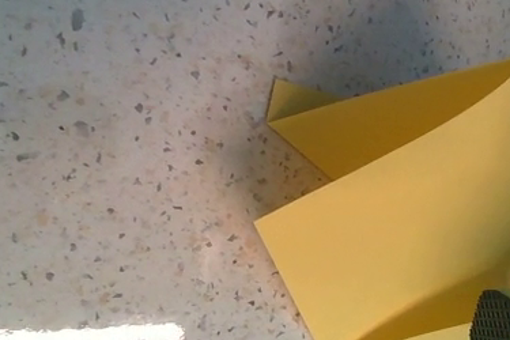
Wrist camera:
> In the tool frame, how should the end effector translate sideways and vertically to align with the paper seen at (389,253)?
To line the gripper up with the paper seen at (389,253) in its own frame, it should move 5.7 centimetres to the right and 5.0 centimetres down.
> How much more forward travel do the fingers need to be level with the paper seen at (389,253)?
It's 7.2 centimetres.
